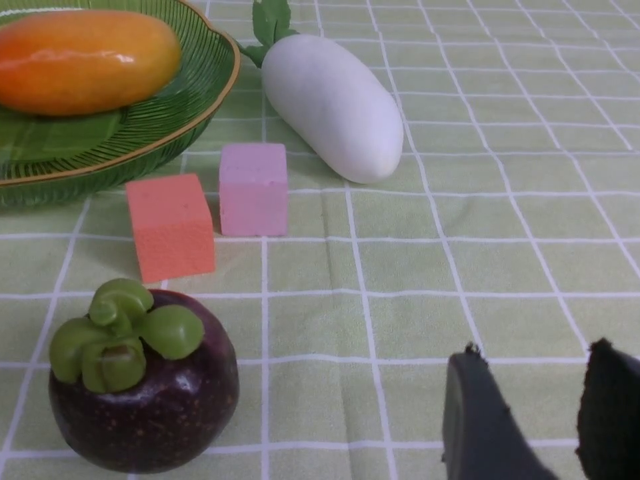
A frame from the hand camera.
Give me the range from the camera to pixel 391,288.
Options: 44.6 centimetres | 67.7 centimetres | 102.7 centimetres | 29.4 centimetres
29.4 centimetres
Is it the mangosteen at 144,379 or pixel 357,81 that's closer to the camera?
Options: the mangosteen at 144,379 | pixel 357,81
the mangosteen at 144,379
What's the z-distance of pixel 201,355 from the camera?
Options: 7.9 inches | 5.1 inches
7.9 inches
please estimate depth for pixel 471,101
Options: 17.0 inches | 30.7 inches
17.0 inches
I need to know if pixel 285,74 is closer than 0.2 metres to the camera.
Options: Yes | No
No
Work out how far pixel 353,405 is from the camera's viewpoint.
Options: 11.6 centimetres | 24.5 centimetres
24.5 centimetres
